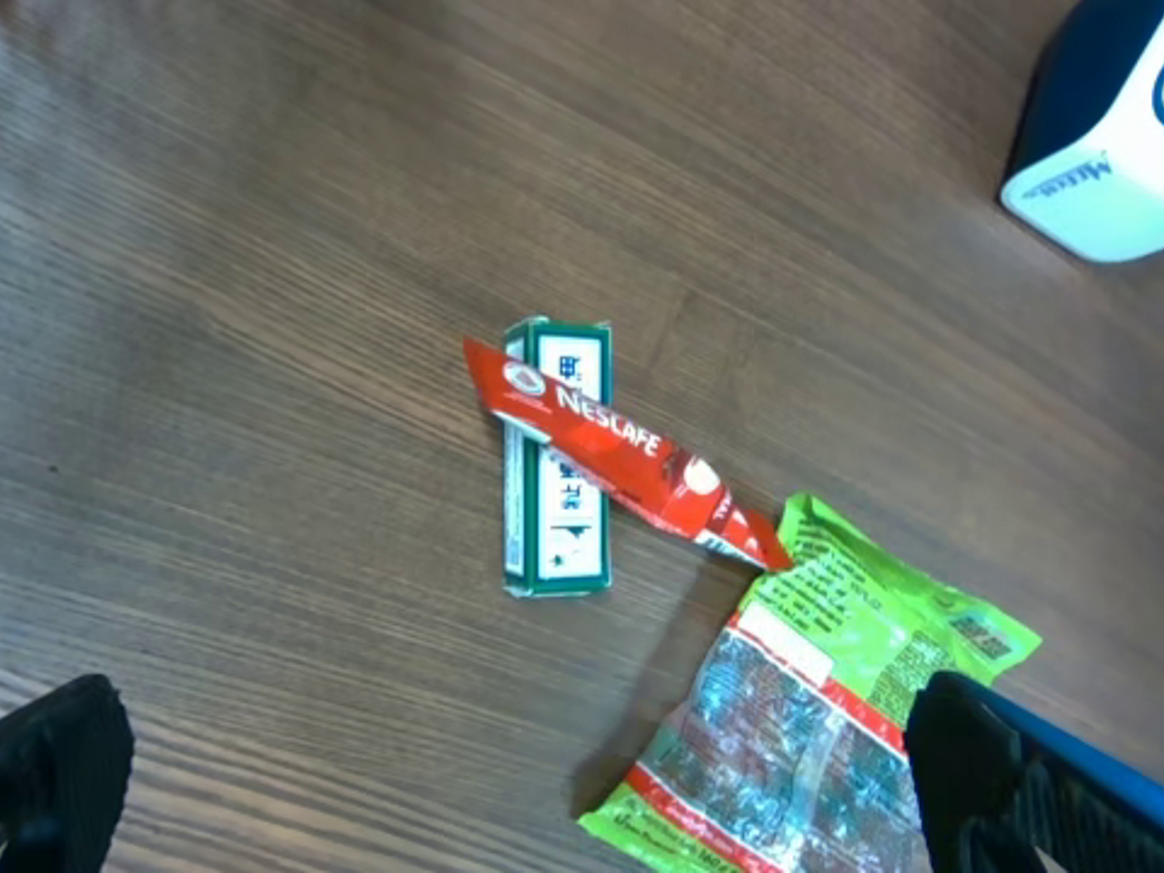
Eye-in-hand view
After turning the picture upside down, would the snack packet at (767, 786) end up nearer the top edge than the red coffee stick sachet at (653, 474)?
Yes.
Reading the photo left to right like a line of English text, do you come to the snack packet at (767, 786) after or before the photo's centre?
After.
